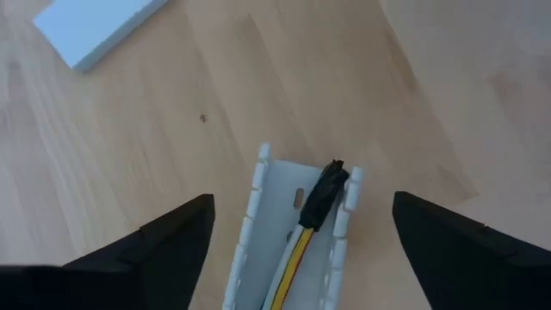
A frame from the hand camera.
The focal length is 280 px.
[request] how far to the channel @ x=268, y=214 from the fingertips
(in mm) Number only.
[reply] 70
